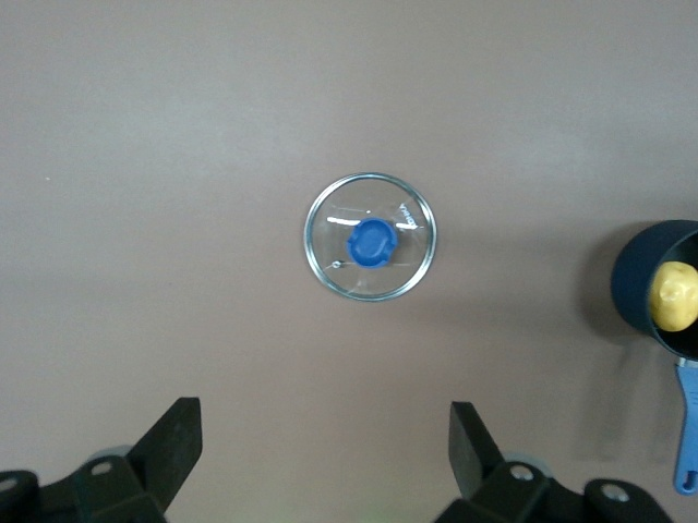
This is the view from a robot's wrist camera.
the lid at (371, 235) observed depth	20.0 inches
the lid at (371, 235) lateral offset from jaws	1.3 inches right
Up or down in image to aim the gripper at the lid at (371, 235)	Up
